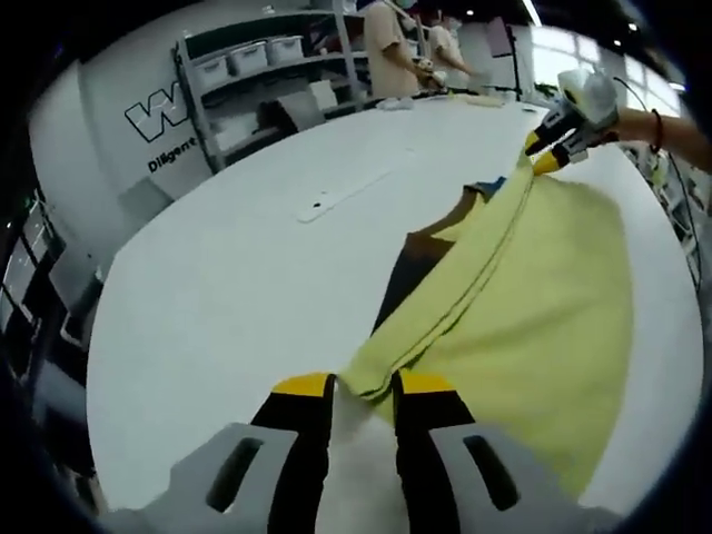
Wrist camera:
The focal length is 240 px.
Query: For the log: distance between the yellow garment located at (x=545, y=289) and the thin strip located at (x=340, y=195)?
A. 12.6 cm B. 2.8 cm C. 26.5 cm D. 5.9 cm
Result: C
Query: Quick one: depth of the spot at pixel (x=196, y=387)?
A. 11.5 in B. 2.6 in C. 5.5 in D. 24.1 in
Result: C
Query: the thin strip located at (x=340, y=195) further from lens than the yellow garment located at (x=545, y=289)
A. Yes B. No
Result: A
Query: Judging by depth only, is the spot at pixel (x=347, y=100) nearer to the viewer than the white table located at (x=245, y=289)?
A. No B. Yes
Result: A
